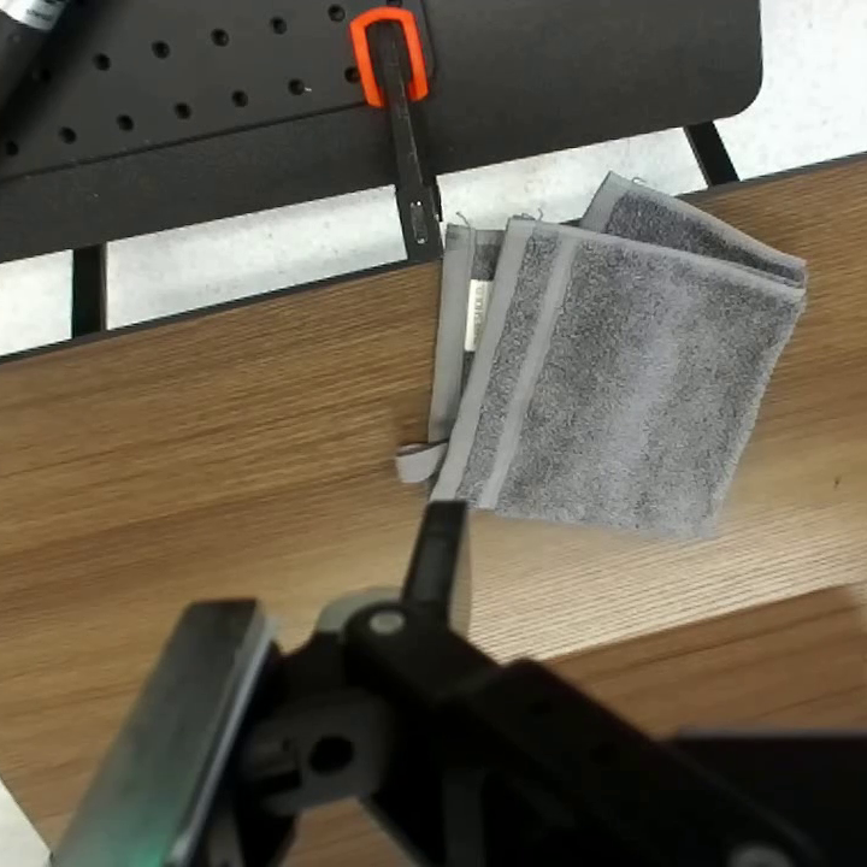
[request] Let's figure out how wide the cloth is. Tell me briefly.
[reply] Something like 6.1 inches.
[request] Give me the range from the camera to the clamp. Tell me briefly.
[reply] Approximately 15.2 inches.
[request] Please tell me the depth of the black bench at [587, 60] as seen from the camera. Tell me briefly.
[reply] Approximately 16.3 inches.
